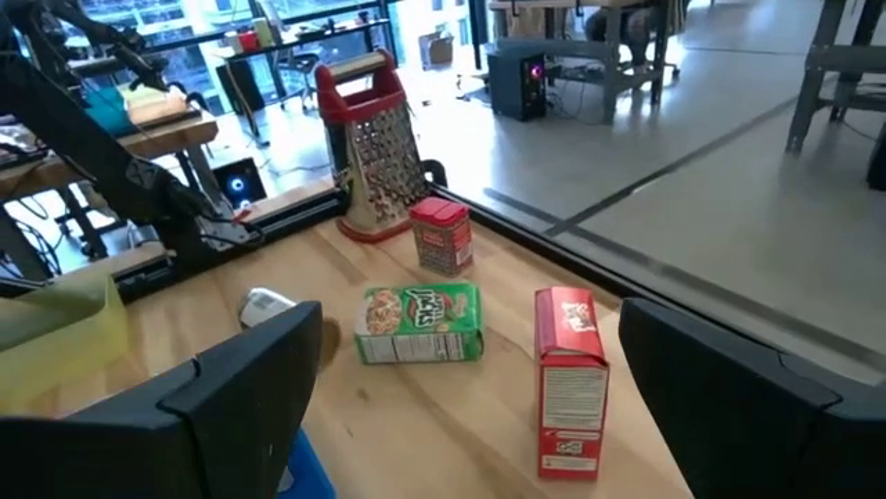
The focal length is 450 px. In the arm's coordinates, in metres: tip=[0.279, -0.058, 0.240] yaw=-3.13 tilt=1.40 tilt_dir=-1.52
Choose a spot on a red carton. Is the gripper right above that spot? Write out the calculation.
Red carton: at (573, 368)
Where the gripper would land: below the image
Offset right in the image ≈ 0.042 m
Offset up in the image ≈ 0.113 m
Image right, in the arm's axes = (cos(yaw), sin(yaw)) = (cos(-3.13), sin(-3.13)) = (-1.000, -0.012)
Image up, in the arm's axes = (-sin(yaw), cos(yaw)) = (0.012, -1.000)
Move = offset right · image right + offset up · image up = 0.042 · (-1.000, -0.012) + 0.113 · (0.012, -1.000) = (-0.041, -0.114) m
Goal = tip + move = (0.279, -0.058) + (-0.041, -0.114) = (0.238, -0.172) m
Distance to move = √((-0.041)² + (-0.114)²) = 0.121 m
Lined up (within 0.02 m)? 0.121 ≥ 0.02, so no
